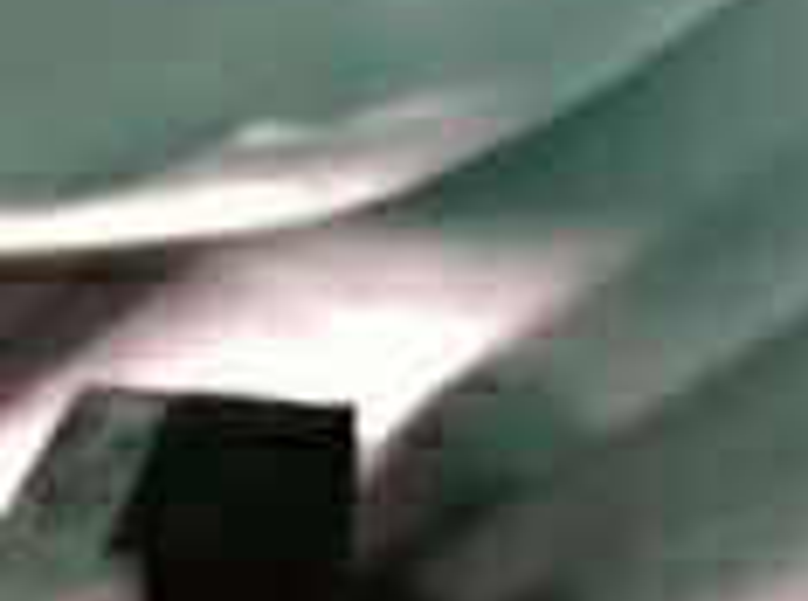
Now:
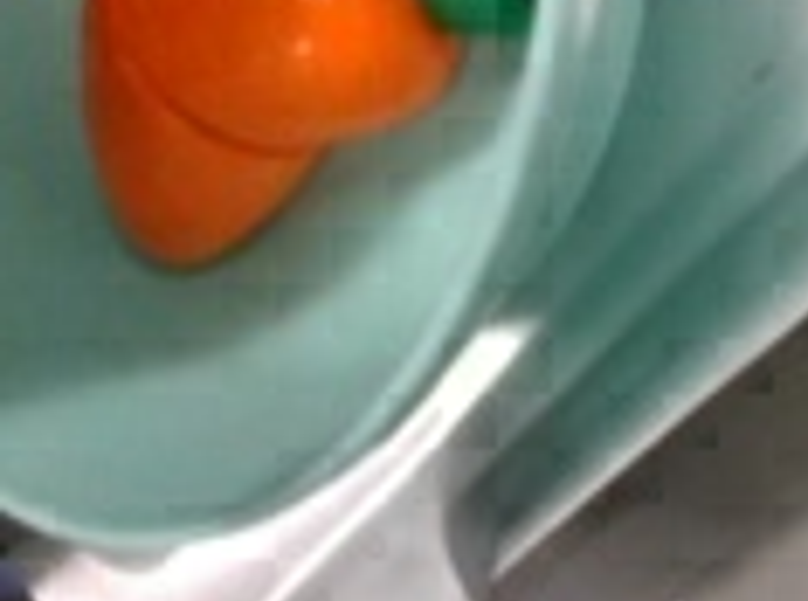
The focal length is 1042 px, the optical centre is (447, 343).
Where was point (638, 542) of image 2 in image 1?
out of view
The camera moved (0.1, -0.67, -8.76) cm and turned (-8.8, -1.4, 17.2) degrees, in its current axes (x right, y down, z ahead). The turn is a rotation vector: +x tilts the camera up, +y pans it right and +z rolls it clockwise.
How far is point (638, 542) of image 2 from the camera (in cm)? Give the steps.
Same point in image 1: out of view, so can't triangulate
Depth ≈ 21.9 cm
